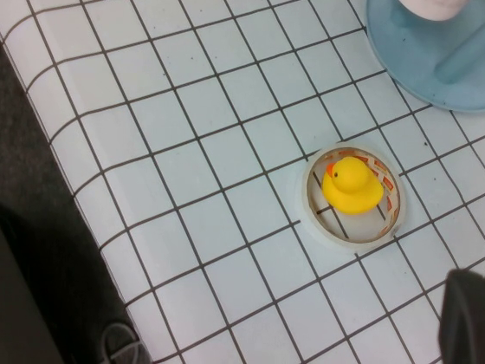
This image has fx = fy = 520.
Estimate the yellow duck at [351, 186]'s real width, not how big it looks in the image.
about 0.044m

Report the depth value at the yellow duck at [351, 186].
about 0.410m

